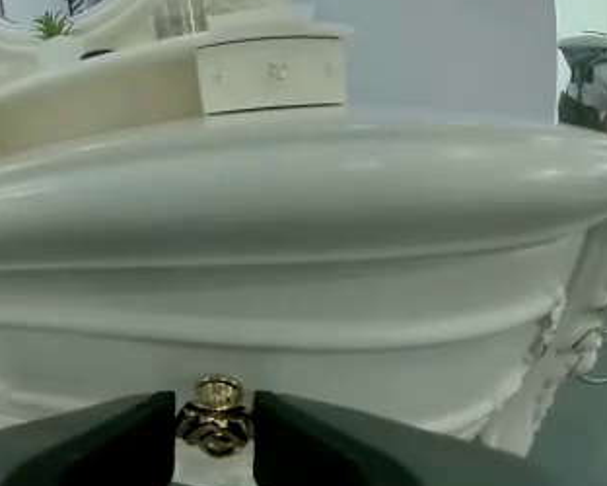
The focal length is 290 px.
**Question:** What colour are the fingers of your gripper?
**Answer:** The gripper fingers are black or very dark.

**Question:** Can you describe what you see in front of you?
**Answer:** I'm facing an ornate, cream-white piece of furniture with a curved front and carved trim towards the right. My two gripper fingers are on either side of a shiny metallic knob on its front. On top there is a small raised drawer, and a little green plant sits at the upper left.

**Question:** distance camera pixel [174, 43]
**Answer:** I'd estimate 0.260 meters.

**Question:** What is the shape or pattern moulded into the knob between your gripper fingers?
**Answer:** The knob's face has a swirled, petal-like relief that resembles a rose.

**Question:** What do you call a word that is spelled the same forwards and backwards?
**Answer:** A palindrome

